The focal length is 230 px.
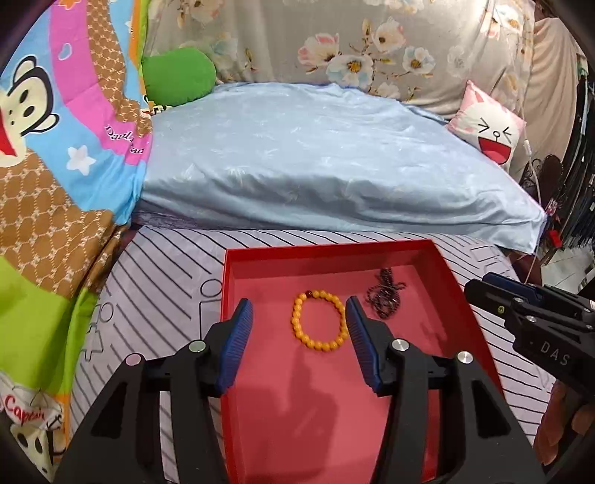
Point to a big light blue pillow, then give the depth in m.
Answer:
(327, 164), 0.380 m

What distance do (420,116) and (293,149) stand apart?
0.88m

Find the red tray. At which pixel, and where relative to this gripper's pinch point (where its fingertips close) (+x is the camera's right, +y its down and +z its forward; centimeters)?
(447,304), offset (17.3, 3.7, 8.5)

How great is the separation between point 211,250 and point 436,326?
0.955ft

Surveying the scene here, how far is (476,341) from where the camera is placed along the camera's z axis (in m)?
0.16

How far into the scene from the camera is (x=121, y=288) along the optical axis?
21.8 centimetres

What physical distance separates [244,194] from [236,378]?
0.27 m

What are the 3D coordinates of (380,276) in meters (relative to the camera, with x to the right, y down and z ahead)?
(0.100, 0.041, 0.260)

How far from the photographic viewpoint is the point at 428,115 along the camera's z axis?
87.5 cm

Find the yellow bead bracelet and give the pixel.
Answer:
(319, 325)

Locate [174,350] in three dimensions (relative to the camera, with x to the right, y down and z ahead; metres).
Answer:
(-0.122, 0.106, 0.184)

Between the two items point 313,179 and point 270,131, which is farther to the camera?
point 270,131

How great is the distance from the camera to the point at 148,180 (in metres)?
0.32

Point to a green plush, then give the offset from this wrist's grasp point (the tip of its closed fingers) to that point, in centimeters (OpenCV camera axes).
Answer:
(179, 76), offset (-45.4, -66.6, 48.7)

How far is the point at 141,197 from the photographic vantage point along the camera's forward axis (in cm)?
32.8

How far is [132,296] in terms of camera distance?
0.705ft

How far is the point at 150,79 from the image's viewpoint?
54.0 cm

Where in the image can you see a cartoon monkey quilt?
[45, 123]

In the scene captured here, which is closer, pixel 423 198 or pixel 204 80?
pixel 423 198

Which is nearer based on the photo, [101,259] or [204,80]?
[101,259]

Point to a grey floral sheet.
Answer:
(372,45)

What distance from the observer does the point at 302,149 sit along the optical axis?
411 mm

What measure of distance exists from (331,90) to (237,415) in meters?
1.07
